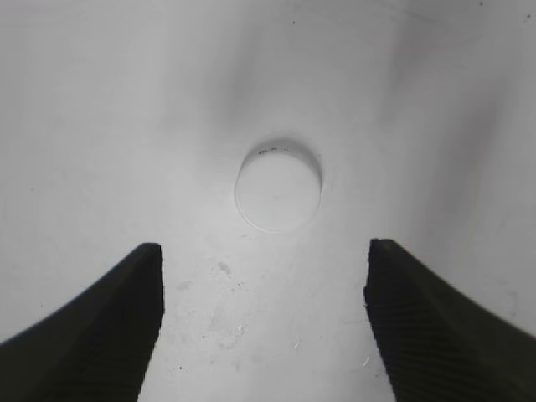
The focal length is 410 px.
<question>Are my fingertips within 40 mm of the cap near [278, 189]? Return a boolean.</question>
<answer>false</answer>
